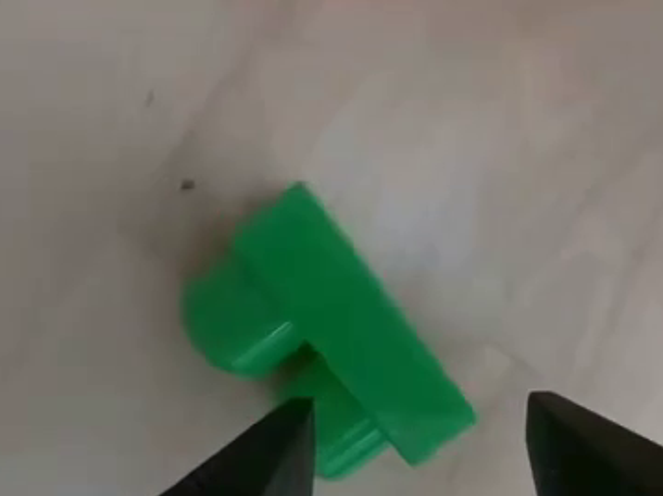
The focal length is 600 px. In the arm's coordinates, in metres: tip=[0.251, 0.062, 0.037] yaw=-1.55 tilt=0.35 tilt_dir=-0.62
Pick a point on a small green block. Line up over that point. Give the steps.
Small green block: pixel (315, 337)
Going straight down, the gripper lands at: (397, 406)
Offset right in the picture: about -0.016 m
Offset up in the picture: about 0.014 m
Picture right, in the arm's axes = (cos(yaw), sin(yaw)) = (cos(-1.55), sin(-1.55)) = (0.021, -1.000)
Picture up, in the arm's axes = (-sin(yaw), cos(yaw)) = (1.000, 0.021)
Move = offset right * picture right + offset up * picture up = -0.016 * (0.021, -1.000) + 0.014 * (1.000, 0.021) = (0.014, 0.016) m
Goal = tip + move = (0.251, 0.062) + (0.014, 0.016) = (0.265, 0.078) m
Distance to move = sqrt(0.014^2 + 0.016^2) = 0.021 m
Lined up before the move (within 0.02 m)? 0.021 >= 0.02, so no
